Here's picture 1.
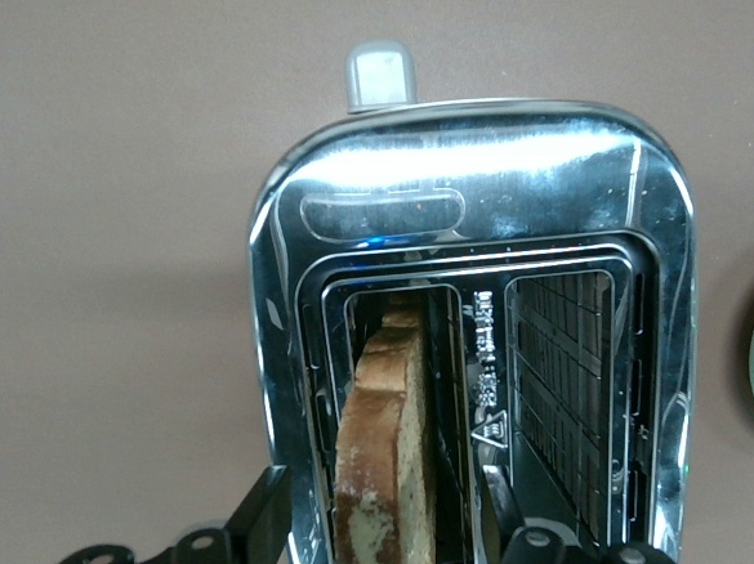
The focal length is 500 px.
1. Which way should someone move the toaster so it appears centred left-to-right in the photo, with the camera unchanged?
Left
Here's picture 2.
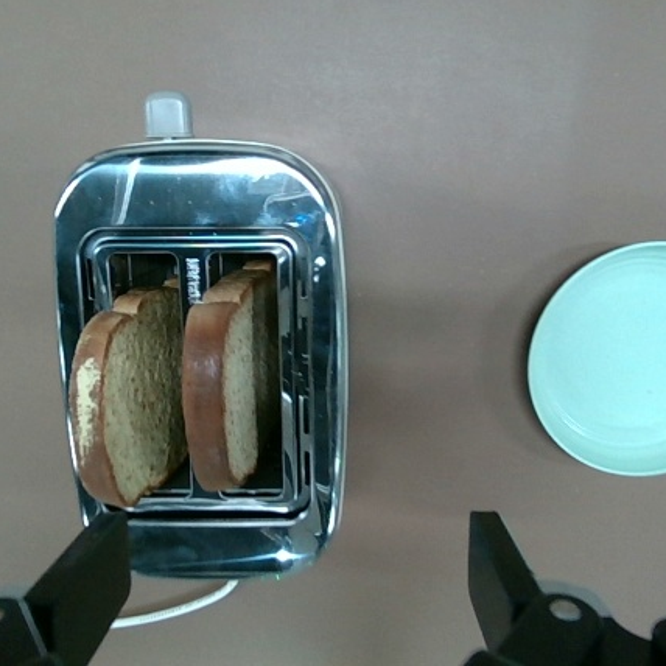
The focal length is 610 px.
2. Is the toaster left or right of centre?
Left
